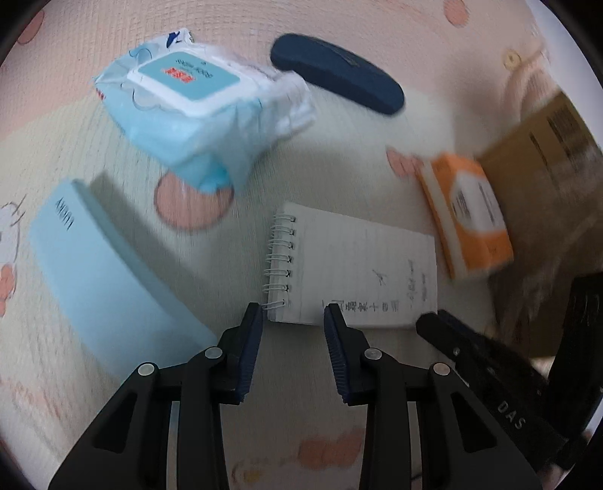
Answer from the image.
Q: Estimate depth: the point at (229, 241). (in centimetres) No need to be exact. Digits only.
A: 13
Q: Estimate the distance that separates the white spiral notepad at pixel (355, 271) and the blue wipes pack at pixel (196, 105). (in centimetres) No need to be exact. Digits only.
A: 14
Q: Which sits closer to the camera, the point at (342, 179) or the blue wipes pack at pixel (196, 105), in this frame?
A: blue wipes pack at pixel (196, 105)
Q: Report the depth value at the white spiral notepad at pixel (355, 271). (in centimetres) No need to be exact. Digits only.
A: 14
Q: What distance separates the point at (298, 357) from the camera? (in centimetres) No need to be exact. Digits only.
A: 13
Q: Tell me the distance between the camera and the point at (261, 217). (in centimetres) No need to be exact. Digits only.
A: 14
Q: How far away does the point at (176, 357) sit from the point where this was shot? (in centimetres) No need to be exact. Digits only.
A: 10
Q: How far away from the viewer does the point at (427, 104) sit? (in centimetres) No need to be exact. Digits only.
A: 24
